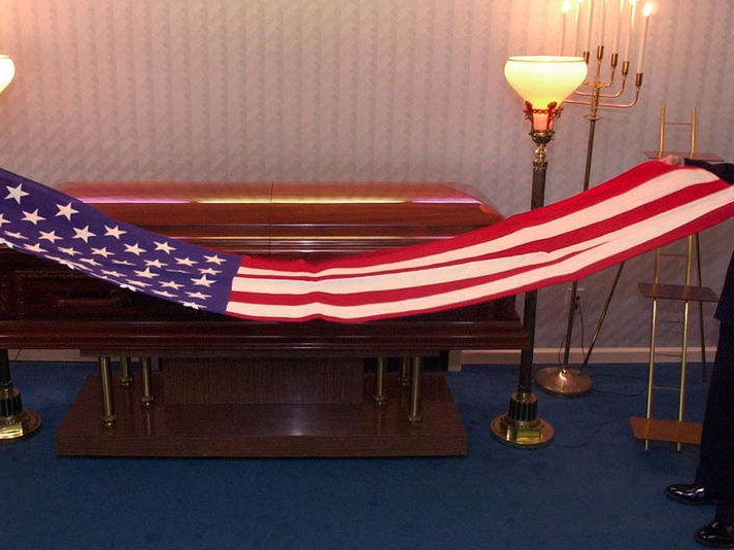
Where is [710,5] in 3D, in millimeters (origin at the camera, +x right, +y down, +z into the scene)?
(1519, -1196, 3855)

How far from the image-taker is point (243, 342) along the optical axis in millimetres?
2843

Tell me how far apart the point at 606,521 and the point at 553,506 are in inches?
7.1

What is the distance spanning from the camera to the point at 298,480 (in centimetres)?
307

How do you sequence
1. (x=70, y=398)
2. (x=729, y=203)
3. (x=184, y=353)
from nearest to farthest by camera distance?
(x=729, y=203), (x=184, y=353), (x=70, y=398)

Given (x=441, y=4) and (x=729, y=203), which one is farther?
(x=441, y=4)

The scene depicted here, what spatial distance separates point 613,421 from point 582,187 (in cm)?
109

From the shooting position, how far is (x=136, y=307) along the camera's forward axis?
283cm

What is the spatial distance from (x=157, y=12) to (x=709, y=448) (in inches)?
110

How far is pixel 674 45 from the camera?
3890 mm

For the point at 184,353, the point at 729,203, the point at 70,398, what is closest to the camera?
the point at 729,203

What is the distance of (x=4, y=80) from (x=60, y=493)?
5.12ft

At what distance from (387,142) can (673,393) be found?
174 centimetres

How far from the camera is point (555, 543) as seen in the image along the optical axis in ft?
9.09

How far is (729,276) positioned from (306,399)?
1.59m

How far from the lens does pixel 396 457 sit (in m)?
3.25

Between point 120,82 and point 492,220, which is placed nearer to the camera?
point 492,220

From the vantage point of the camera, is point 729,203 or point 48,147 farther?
point 48,147

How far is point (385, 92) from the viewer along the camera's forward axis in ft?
12.5

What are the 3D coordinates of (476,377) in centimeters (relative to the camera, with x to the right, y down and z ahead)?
(52, 49, 407)

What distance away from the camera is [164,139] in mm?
3772

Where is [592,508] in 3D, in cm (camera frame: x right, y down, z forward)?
(77, 80, 298)

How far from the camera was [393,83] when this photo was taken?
12.5 feet
